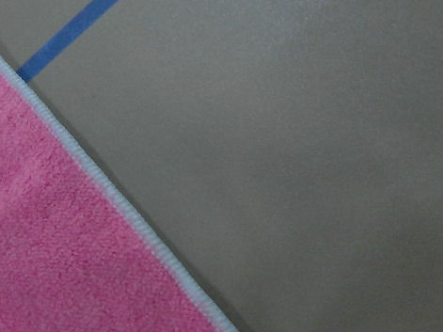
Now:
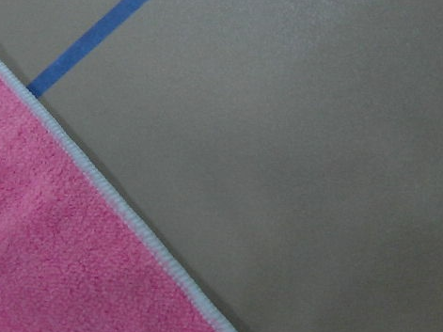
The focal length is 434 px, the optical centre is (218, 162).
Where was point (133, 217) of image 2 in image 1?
[121, 201]
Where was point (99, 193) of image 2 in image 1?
[88, 177]
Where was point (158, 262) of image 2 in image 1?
[146, 246]
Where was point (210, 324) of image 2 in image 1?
[197, 306]
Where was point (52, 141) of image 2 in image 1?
[41, 126]
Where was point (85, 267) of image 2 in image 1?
[73, 251]
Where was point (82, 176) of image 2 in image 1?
[71, 160]
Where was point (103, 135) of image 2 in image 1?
[92, 120]
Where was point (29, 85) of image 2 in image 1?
[19, 69]
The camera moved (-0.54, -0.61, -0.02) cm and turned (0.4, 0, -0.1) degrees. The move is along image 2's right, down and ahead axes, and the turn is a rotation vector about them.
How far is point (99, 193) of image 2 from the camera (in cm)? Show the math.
In image 1: (88, 177)
Lens distortion: small
With the camera's turn undone = (88, 177) rotated by (-0.4, 0, 0.1) degrees = (88, 180)
Shift in y = 180 - 193 = -13 px
Pixels from centre = 180 - 162 = 18 px
Depth = (focal length · move down - pixels from centre · move ahead) / shift = (434 · (-0.61) - 18 · (-0.02)) / (-13) = (-264.74 - (-0.36)) / (-13) = -264.38 / (-13) = 20.3 cm
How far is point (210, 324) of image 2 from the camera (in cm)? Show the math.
In image 1: (197, 306)
Lens distortion: small
With the camera's turn undone = (197, 306) rotated by (-0.4, 0, 0.1) degrees = (197, 309)
Shift in y = 309 - 324 = -15 px
Pixels from centre = 309 - 162 = 147 px
Depth = (focal length · move down - pixels from centre · move ahead) / shift = (434 · (-0.61) - 147 · (-0.02)) / (-15) = (-264.74 - (-2.94)) / (-15) = -261.8 / (-15) = 17.5 cm
